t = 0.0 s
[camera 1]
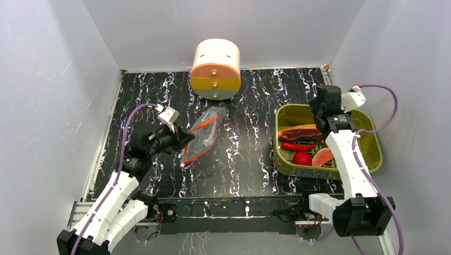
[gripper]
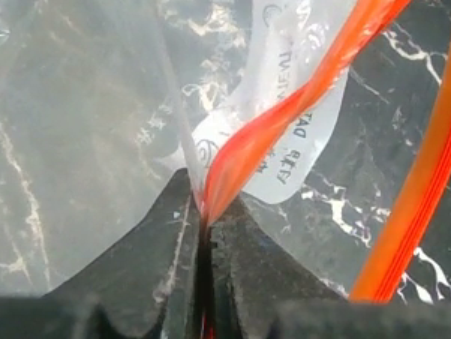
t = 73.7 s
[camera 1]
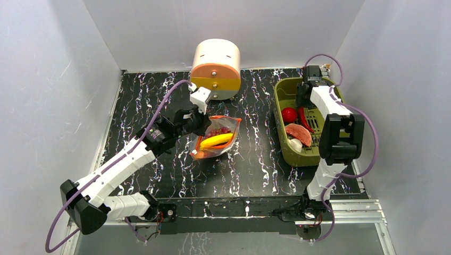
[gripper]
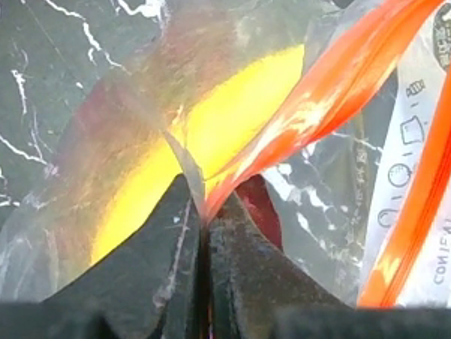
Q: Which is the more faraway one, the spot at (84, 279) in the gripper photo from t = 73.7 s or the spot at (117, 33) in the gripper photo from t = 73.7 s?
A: the spot at (117, 33) in the gripper photo from t = 73.7 s
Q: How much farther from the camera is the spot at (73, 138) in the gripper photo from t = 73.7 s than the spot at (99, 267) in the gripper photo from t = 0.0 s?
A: 10.7 in
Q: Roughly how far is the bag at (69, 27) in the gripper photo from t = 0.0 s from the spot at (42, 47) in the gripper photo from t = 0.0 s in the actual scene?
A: 0.5 in
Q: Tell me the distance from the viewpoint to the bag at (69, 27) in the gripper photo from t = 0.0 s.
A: 9.5 in
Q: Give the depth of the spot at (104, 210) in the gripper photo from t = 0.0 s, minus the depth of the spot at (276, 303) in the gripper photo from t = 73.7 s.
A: 6.2 in
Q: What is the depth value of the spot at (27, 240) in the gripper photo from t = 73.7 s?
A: 14.3 in
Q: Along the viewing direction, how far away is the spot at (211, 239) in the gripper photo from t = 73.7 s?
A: 4.2 in
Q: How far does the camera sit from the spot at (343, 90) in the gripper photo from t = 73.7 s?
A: 4.9 in
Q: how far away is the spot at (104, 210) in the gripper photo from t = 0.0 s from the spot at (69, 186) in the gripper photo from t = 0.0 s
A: 0.6 in
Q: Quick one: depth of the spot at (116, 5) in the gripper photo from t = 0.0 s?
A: 9.4 in
